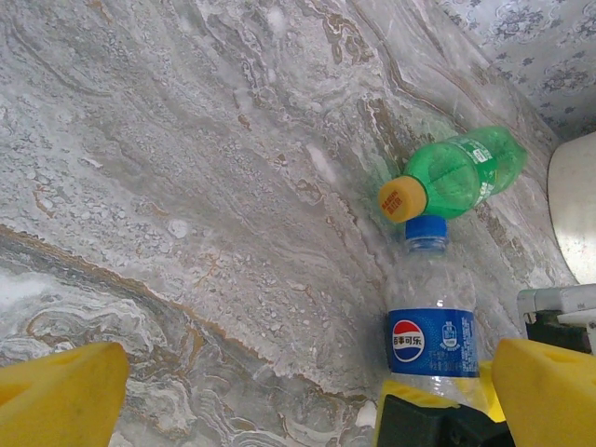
- Would cropping away the left half of this picture keep the yellow screw cap located at (402, 196) in view?
(A) yes
(B) no
- A
- Of right or left, which half of the picture contains the yellow screw cap located at (402, 196)?
(A) left
(B) right
- B
